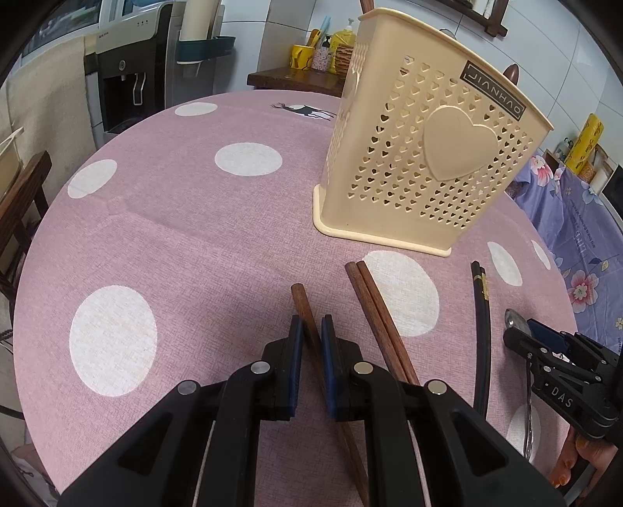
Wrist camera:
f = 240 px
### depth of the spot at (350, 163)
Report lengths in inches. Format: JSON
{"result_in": 5.1}

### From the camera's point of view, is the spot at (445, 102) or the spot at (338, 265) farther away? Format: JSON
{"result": "spot at (338, 265)"}

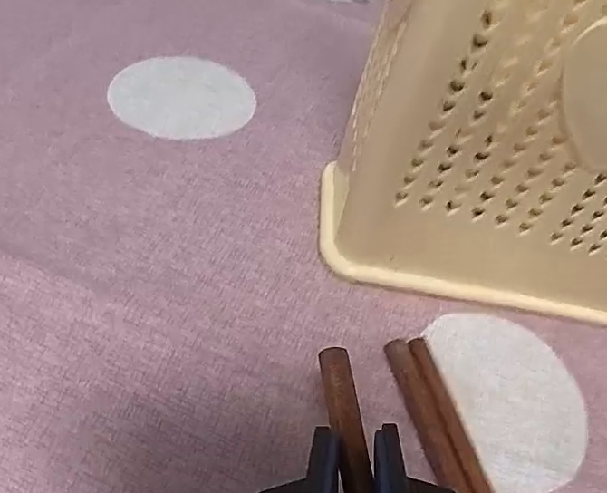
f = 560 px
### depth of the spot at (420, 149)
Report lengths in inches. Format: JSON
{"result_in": 6.0}

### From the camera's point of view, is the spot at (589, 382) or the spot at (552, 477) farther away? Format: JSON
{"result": "spot at (589, 382)"}

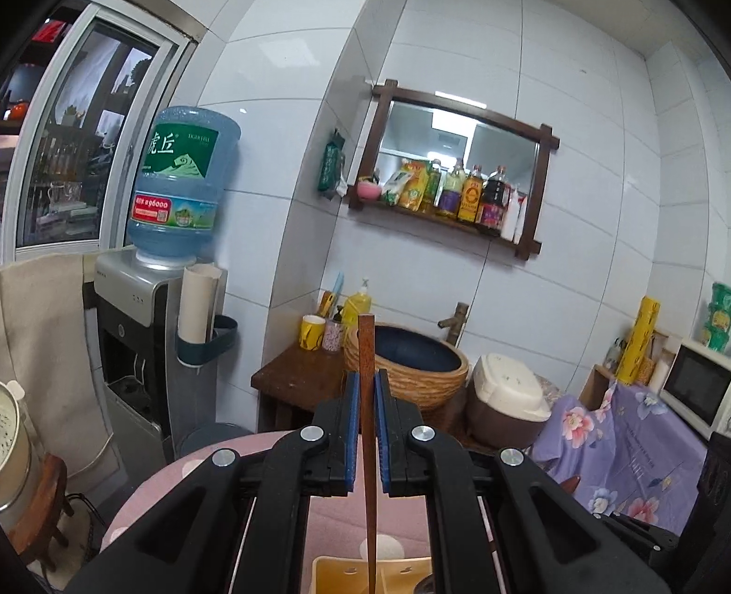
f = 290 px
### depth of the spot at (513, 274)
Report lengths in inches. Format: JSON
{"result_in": 38.9}

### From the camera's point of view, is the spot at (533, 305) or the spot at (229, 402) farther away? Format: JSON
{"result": "spot at (533, 305)"}

